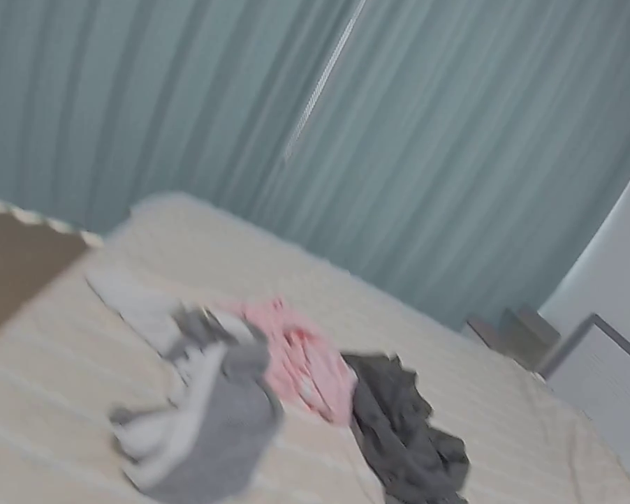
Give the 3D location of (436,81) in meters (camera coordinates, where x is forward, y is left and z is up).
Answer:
(1.546, -0.527, 0.733)

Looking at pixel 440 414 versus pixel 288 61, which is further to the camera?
pixel 288 61

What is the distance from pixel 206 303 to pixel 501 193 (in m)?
1.62

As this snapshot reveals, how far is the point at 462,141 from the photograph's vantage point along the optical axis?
65.31 inches

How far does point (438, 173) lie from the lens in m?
1.70

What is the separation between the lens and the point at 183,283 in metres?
0.69

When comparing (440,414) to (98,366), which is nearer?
(98,366)

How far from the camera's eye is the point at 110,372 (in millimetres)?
399

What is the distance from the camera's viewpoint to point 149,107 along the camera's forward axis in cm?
140.0

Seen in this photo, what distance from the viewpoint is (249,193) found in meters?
1.56

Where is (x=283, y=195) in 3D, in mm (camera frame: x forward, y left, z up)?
(1608, 132, 245)

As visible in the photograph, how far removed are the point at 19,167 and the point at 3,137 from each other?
0.16 meters

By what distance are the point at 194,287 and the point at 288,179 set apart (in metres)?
0.97

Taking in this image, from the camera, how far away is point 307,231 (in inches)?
66.38

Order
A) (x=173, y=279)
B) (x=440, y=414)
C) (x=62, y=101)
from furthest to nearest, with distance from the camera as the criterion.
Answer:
(x=62, y=101) → (x=440, y=414) → (x=173, y=279)

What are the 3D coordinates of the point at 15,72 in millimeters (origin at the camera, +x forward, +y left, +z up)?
(1213, 1198, 871)

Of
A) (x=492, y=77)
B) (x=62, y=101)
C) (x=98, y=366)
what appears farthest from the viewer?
(x=492, y=77)

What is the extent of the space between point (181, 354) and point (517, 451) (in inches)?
36.46

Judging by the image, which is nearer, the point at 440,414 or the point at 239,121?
the point at 440,414

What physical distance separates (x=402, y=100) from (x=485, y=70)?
0.41 metres

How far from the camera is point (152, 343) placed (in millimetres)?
486

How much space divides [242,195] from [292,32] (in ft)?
2.25

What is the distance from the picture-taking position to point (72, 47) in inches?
49.10
